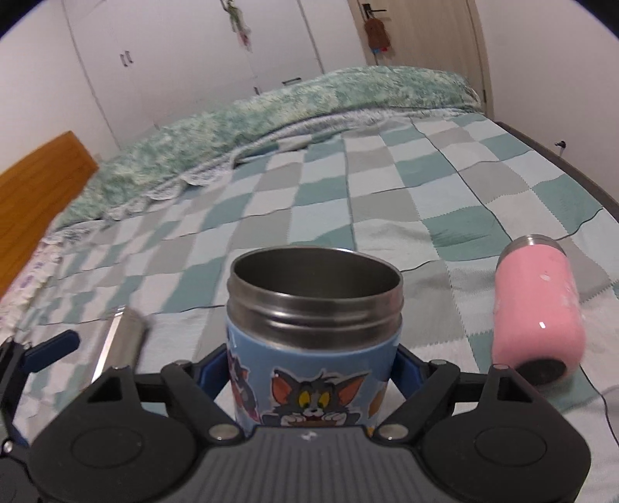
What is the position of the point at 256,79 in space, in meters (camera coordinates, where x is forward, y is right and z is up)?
(1.591, -0.374, 1.351)

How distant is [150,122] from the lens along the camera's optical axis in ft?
5.72

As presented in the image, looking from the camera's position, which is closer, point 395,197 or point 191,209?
point 395,197

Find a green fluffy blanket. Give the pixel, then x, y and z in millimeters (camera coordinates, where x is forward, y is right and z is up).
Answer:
[270, 112], at (767, -125, 502)

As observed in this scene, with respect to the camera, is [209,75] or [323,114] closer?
[323,114]

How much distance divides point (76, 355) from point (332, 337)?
21.68 inches

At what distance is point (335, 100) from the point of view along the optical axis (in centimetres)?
71.4

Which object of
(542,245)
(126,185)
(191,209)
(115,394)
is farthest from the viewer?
(126,185)

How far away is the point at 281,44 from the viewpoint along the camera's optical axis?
1421 millimetres

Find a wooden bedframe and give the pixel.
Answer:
[39,201]

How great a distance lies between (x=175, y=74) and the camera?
4.940ft

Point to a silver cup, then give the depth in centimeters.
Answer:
(123, 341), 31.6 centimeters

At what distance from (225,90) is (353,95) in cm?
141.4

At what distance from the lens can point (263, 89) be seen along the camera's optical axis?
164.4cm

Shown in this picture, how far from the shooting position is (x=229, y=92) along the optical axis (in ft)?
5.40

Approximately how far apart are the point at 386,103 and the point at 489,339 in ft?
2.40

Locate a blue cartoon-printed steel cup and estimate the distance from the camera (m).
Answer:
(313, 341), 0.090 m

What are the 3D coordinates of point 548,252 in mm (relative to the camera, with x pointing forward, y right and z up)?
(177, 195, 21)

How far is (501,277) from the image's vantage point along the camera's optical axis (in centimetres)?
21.0

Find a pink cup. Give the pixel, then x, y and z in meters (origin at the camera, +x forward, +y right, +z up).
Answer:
[537, 305], at (0.156, 0.159, -0.019)

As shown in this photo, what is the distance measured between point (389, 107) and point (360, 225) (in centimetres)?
53.6

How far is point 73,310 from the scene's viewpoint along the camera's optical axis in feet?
1.68
